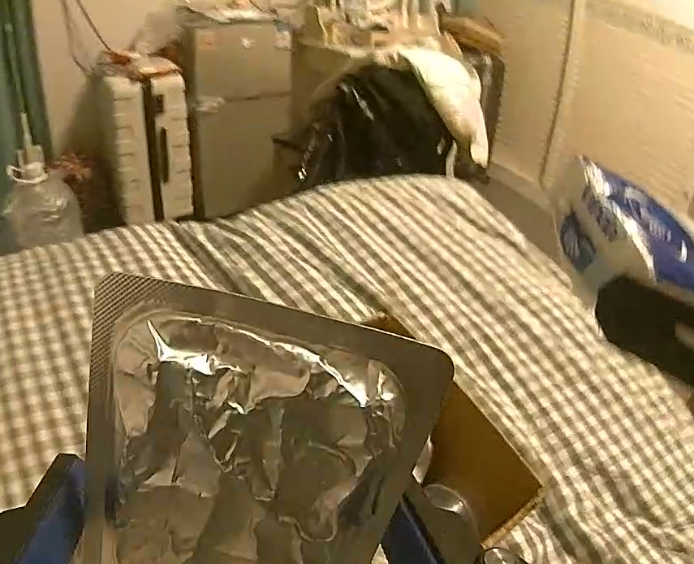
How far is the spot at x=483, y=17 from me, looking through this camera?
It's about 244.9 centimetres away.
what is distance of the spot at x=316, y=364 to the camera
8.9 centimetres or so.
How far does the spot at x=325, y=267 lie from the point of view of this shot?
59.1 centimetres from the camera.
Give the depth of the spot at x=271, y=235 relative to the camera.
Maybe 63.2 centimetres.
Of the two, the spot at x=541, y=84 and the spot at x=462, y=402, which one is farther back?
The spot at x=541, y=84 is the farther one.
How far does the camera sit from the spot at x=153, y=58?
It's roughly 161.9 centimetres from the lens.
